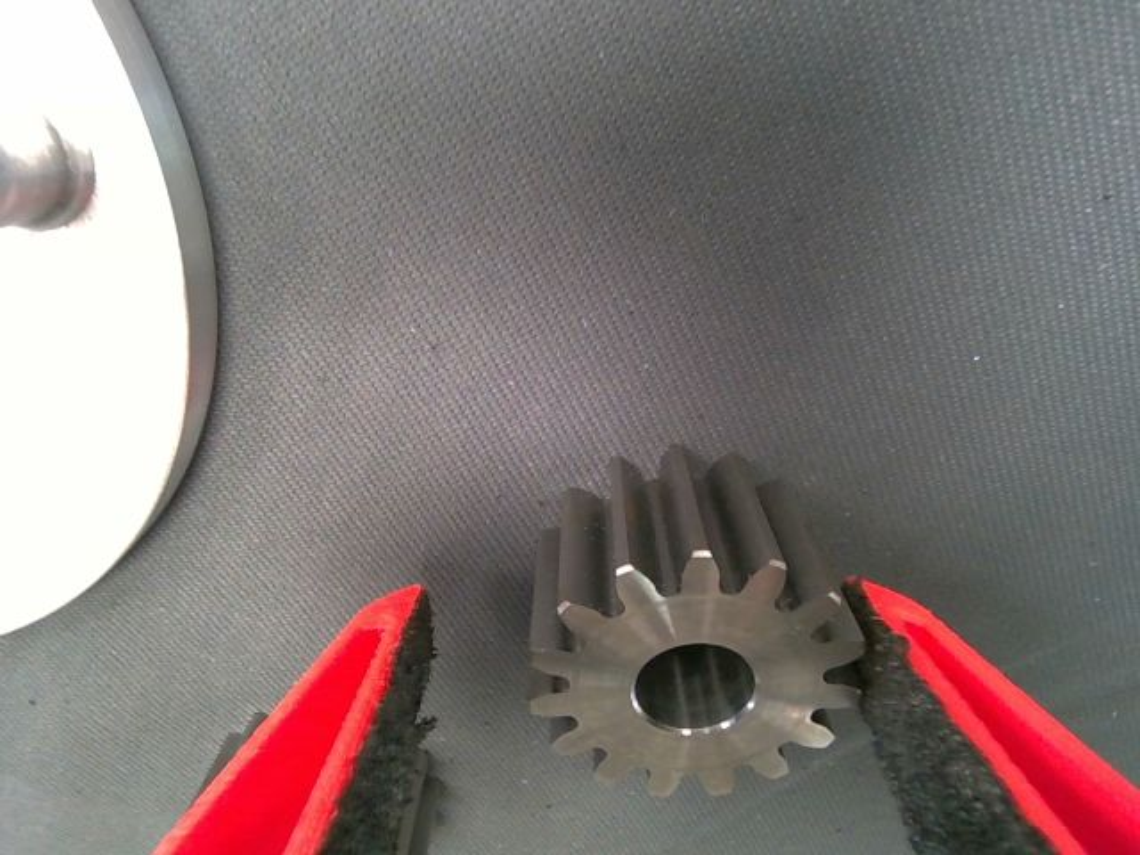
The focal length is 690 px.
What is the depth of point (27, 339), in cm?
8.1
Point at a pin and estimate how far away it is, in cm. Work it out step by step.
Position in the image: (45, 170)
Edges: (47, 120), (47, 228)
Span in pixels = 228 - 120 = 108 px
True span ≈ 1.1 cm
Depth = focal length · true span / span in pixels = 690 · 1.1 / 108 = 7.0 cm
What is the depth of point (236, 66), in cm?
7.4
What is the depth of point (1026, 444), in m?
0.10
